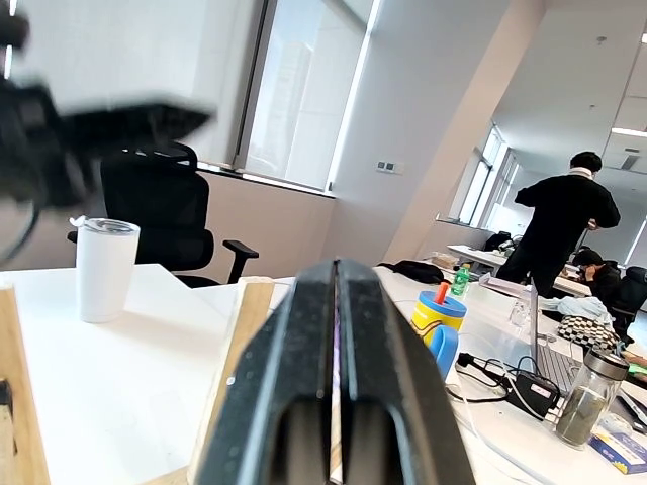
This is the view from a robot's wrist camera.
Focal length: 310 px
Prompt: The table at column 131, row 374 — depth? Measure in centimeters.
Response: 45.1

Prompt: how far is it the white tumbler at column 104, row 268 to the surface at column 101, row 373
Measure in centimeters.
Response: 17.1

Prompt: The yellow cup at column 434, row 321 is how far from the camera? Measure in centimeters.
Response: 50.8

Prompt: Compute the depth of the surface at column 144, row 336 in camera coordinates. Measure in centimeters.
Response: 54.0

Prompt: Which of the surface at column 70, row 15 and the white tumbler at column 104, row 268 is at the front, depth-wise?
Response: white tumbler at column 104, row 268

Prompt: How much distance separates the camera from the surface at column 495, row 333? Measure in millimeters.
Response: 1063

